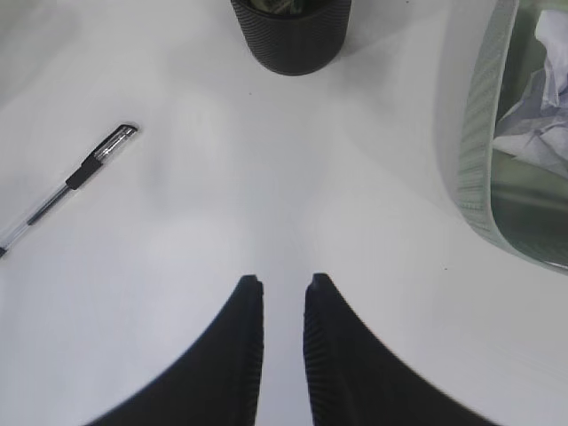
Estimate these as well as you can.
| finger-to-loose pen gap | 0.272 meters |
| finger-to-holder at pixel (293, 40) gap | 0.189 meters |
